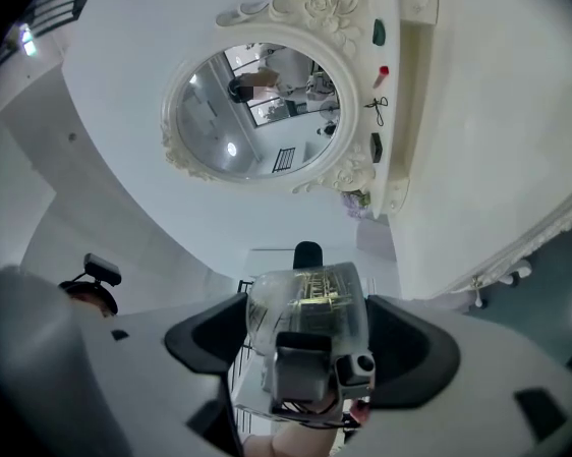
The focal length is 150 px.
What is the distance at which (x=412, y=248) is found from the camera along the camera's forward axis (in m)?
0.368

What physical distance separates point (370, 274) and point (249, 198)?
96.8cm

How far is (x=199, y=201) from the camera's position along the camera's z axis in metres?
0.885

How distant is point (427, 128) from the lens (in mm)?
207

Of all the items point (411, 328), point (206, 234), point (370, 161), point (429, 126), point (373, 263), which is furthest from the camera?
point (206, 234)

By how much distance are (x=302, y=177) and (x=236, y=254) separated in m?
1.444

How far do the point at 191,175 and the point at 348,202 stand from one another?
0.663m

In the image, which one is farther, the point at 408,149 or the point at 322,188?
the point at 322,188

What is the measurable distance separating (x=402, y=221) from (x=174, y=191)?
1.177m

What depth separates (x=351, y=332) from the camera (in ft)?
0.281

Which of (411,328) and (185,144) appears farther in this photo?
(185,144)

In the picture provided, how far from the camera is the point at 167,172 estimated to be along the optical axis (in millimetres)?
695

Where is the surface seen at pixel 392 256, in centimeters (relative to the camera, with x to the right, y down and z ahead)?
(73.2, 20.6, 90.9)

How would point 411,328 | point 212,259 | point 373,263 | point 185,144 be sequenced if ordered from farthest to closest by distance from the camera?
point 212,259
point 373,263
point 185,144
point 411,328

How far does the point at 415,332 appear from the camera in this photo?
0.165 ft

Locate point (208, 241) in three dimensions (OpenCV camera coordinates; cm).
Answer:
(-80.1, 13.8, 151.5)

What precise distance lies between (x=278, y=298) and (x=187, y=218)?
129.3 cm

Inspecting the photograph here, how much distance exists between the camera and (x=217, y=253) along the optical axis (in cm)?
184.2

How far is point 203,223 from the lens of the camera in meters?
1.158

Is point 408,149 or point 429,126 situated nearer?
point 429,126

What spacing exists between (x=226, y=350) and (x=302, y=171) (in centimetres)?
54.1

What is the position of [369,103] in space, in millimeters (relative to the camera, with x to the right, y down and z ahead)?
(198, -309, 276)

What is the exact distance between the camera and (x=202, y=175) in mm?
589
